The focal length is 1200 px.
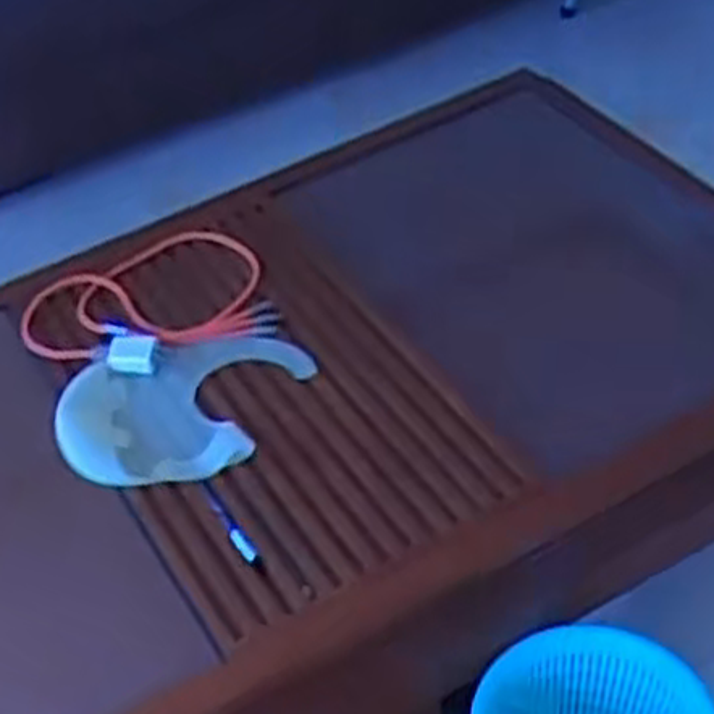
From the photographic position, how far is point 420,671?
1.249 metres

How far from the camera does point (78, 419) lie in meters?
1.305

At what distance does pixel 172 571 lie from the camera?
118.9 cm

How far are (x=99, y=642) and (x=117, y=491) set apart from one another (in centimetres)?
15.7

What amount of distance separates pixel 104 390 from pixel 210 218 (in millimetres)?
308

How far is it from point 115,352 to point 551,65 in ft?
5.002

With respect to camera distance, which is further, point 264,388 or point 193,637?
point 264,388

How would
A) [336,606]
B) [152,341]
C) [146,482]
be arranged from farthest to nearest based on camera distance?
[152,341] > [146,482] > [336,606]

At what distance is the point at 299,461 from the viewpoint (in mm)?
1270

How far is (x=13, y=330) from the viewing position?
1426 millimetres

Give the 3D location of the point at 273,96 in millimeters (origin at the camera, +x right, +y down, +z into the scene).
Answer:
(-173, -537, 2502)

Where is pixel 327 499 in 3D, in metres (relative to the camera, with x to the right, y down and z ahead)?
(-0.031, 0.147, 1.228)

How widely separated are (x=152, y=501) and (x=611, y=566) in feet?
1.576

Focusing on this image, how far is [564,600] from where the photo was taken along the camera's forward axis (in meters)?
1.246

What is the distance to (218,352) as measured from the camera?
1389mm

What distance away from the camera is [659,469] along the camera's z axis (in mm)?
1179

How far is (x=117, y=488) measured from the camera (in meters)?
1.252

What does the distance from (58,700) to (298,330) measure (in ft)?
1.618

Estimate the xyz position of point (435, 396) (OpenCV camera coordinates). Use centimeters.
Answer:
(8.5, 4.3, 130.8)

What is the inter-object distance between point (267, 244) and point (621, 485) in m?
0.618

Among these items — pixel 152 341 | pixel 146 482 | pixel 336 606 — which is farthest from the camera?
pixel 152 341

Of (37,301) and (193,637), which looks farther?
(37,301)

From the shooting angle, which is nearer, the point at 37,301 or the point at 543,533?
the point at 543,533
